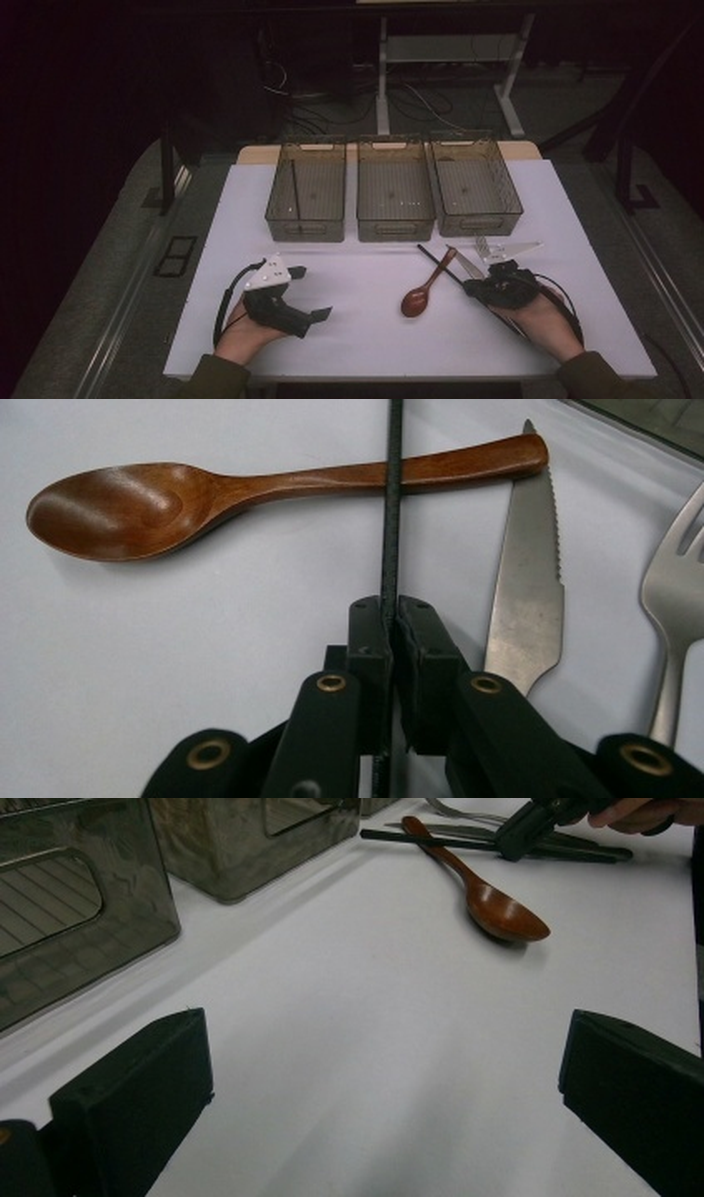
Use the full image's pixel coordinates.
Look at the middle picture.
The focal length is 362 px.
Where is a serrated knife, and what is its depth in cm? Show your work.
Location: (531, 565)
Edge pixels: (497, 578), (563, 587)
Size in pixels = √((563 − 497)² + (587 − 578)²) = 67 px
Real size ≈ 2.0 cm
Depth = focal length × real size / size in pixels = 362 × 2.0 / 67 = 10.8 cm
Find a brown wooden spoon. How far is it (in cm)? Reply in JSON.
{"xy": [166, 499], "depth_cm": 13.1}
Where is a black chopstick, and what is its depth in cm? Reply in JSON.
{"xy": [390, 499], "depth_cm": 12.2}
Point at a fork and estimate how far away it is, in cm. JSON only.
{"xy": [676, 599], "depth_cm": 10.5}
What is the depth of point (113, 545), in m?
0.126
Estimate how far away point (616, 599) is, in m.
0.110
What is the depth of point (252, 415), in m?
0.158
